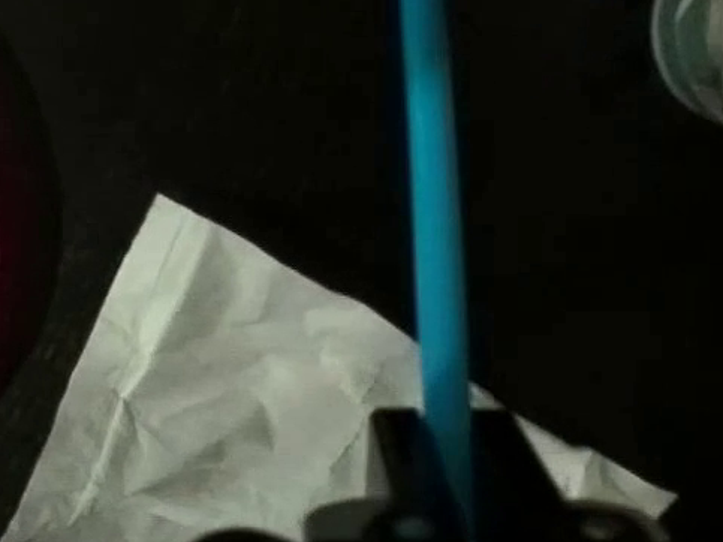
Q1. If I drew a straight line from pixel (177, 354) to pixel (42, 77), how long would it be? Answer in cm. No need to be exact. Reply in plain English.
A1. Roughly 9 centimetres.

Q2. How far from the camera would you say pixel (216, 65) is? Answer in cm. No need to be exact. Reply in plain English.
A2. The depth is 33 centimetres.

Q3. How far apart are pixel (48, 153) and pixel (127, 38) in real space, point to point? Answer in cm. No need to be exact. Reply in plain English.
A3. Just about 4 centimetres.

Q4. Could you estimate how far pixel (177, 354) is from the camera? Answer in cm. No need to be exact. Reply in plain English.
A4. The depth is 34 centimetres.

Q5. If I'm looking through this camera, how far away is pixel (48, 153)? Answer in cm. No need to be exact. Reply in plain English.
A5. 33 centimetres from the camera.

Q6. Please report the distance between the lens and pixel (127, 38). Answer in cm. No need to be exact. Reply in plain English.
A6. Looks like 33 centimetres.

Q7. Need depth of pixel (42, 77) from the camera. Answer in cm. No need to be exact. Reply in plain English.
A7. Close to 33 centimetres.

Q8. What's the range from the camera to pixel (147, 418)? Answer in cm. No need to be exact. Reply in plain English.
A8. Somewhere near 34 centimetres.

